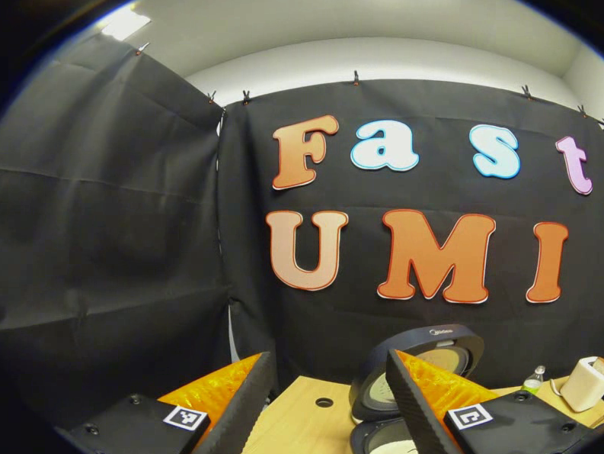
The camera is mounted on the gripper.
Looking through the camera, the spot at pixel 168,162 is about 789 mm away.
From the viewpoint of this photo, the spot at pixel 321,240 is 841 mm away.
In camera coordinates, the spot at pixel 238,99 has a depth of 1119 mm.
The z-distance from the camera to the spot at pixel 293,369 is 936 mm.
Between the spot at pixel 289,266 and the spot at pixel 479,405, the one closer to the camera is the spot at pixel 479,405.
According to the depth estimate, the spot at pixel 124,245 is 585 mm from the camera.
